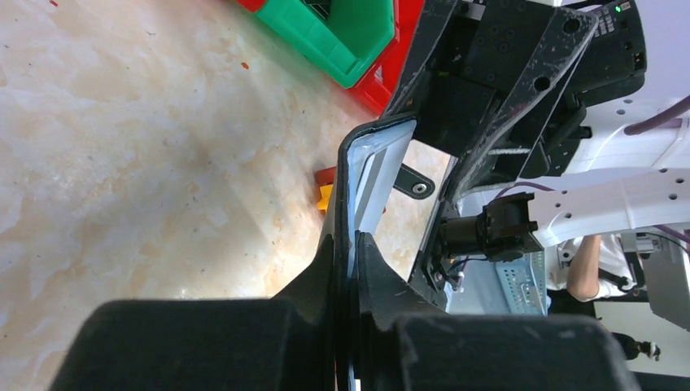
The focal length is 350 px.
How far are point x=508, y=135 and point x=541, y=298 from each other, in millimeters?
Around 815 mm.
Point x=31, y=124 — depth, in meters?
0.161 m or so.
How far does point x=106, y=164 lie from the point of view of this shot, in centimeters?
18.4 cm, roughly.
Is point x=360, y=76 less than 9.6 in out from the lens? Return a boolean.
False
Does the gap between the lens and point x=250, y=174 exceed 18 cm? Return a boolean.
True
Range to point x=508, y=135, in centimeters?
I'd estimate 21.2 cm.
